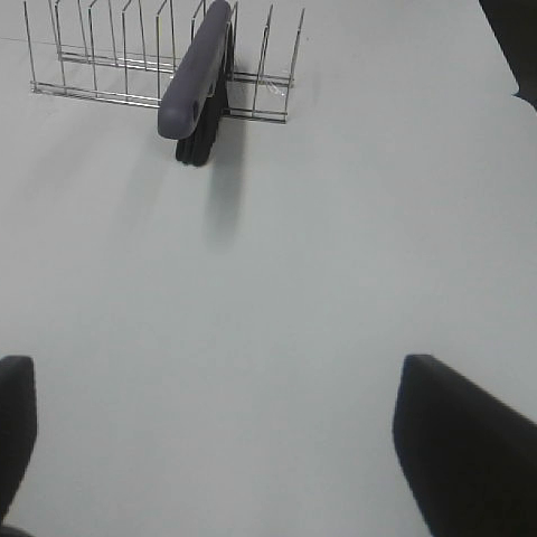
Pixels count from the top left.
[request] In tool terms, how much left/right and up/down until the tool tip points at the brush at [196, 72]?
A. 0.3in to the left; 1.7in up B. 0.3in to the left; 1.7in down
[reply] A.
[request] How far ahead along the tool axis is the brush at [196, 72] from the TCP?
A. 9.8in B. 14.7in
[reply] B.
